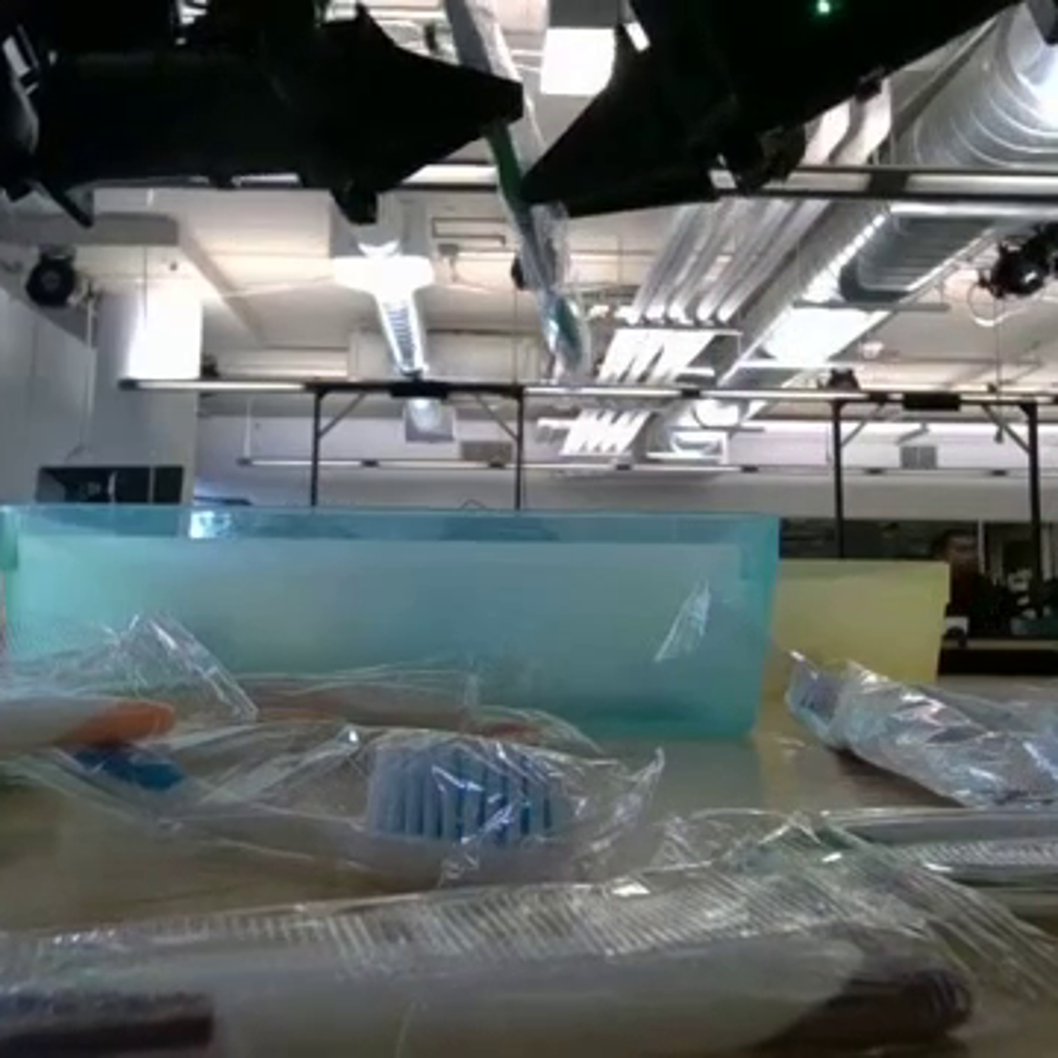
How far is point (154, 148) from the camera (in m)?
0.425
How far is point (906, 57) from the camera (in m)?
0.371
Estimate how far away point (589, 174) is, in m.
0.397
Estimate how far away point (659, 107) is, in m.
0.360
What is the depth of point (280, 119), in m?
0.417
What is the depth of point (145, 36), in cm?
44.2
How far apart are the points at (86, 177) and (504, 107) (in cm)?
19.4
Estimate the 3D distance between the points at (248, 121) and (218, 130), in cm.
1.4
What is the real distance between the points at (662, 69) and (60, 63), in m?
0.265
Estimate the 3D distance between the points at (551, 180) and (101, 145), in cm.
19.9
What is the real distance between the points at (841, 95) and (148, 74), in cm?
28.9
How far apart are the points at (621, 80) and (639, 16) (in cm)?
5.5
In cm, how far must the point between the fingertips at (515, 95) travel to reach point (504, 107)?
1.1
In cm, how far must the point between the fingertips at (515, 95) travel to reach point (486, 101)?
1.9
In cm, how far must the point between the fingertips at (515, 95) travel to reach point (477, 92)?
2.1
